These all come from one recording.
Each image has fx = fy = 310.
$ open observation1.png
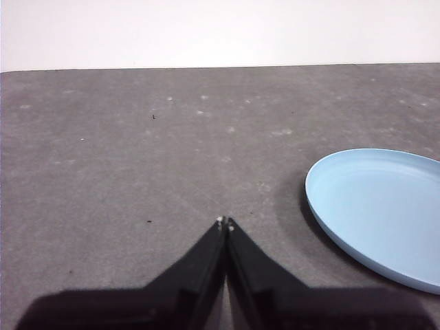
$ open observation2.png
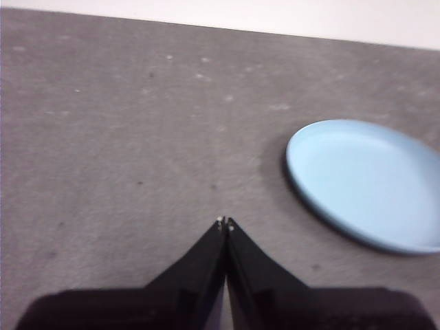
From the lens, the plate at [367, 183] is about 35.8 cm away.
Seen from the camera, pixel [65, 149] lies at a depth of 33.3 cm.
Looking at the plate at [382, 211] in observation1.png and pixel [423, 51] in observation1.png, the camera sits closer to the plate at [382, 211] in observation1.png.
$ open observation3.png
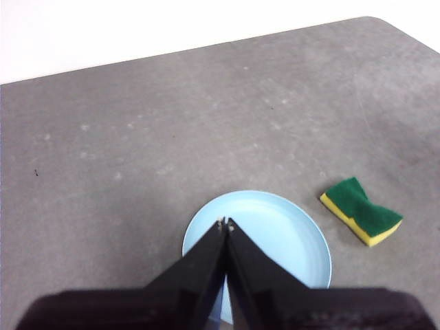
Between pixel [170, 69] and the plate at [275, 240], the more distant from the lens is pixel [170, 69].
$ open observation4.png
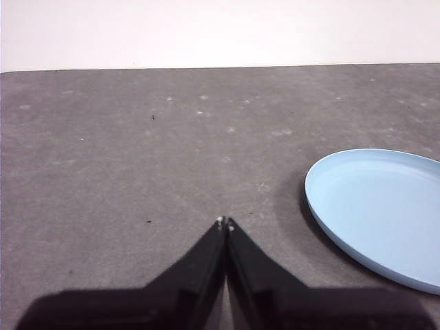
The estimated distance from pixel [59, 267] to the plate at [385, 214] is 30.4 cm.
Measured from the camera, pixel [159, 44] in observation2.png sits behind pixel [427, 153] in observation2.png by 21.9 cm.
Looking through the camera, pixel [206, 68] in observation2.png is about 55.0 cm away.
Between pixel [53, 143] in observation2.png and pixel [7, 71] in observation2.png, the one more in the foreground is pixel [53, 143] in observation2.png.
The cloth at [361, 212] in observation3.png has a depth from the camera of 47.7 cm.
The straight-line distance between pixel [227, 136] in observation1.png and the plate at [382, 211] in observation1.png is 23.0 cm.
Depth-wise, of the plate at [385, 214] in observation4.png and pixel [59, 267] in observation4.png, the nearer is pixel [59, 267] in observation4.png.
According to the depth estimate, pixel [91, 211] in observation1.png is 31.2 cm from the camera.
